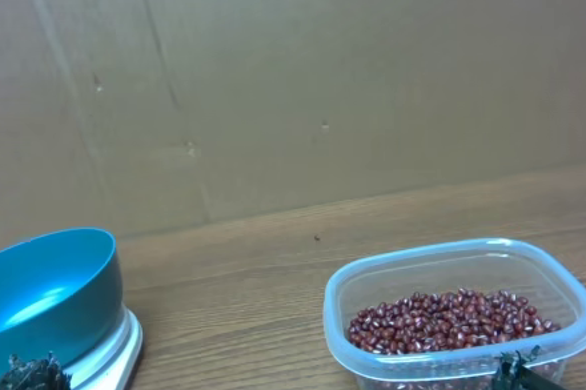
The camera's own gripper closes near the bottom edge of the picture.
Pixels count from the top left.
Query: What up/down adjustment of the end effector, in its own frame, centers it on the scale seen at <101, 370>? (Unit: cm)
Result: down 18.6
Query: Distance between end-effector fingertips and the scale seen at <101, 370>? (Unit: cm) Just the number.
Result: 31.1
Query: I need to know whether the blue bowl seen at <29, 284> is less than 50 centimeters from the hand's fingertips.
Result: yes
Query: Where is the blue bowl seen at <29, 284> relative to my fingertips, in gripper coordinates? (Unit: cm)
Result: left 25.5, down 16.2 and forward 29.2
